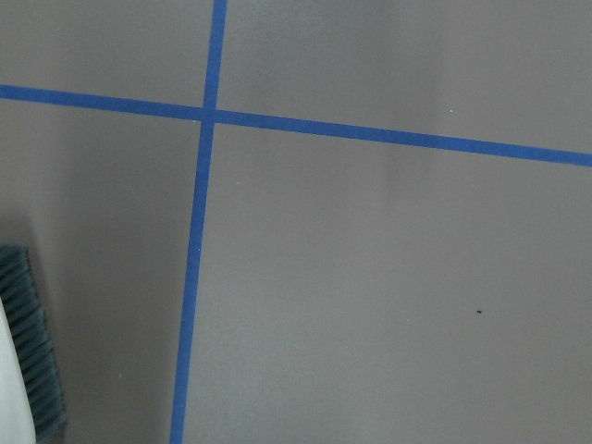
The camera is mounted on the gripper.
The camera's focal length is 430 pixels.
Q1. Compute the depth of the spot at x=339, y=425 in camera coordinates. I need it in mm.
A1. Maybe 342 millimetres.

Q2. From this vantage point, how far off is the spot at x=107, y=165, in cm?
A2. I'd estimate 32.0 centimetres.

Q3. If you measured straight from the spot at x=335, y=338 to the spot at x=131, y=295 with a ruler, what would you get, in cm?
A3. Somewhere around 16.1 centimetres.

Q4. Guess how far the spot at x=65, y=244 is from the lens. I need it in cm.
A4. Its depth is about 32.1 centimetres.

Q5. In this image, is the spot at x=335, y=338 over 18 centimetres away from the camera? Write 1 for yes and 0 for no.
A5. 1

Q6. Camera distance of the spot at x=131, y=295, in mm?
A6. Depth: 326 millimetres.

